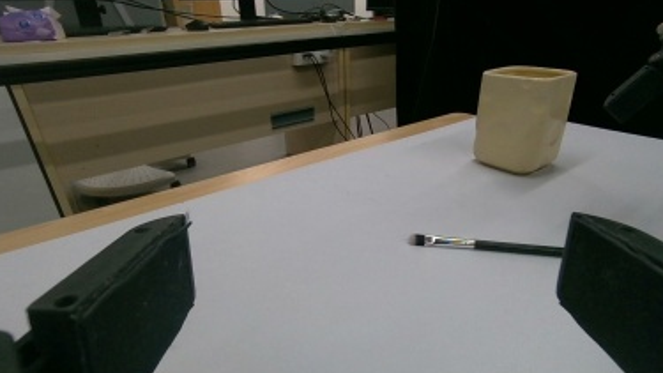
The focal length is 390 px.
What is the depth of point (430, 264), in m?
0.302
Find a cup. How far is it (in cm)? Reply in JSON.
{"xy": [525, 117], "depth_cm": 41.1}
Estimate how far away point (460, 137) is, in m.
0.579
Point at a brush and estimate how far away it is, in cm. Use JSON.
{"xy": [490, 246], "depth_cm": 31.5}
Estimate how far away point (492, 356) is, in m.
0.221
